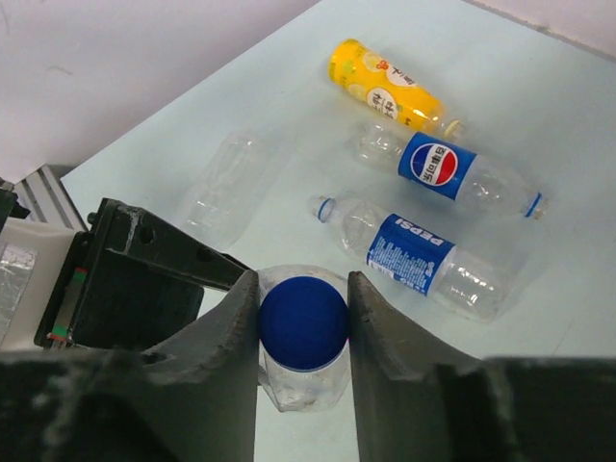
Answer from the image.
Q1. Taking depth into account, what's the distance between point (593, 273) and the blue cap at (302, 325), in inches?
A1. 16.8 in.

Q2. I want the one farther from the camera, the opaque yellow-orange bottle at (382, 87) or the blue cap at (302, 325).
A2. The opaque yellow-orange bottle.

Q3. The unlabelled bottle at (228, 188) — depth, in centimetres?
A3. 58.7 cm.

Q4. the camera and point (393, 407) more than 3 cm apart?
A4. Yes.

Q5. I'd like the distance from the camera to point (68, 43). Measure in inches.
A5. 23.7 in.

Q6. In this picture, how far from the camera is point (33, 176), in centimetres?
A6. 68.4 cm.

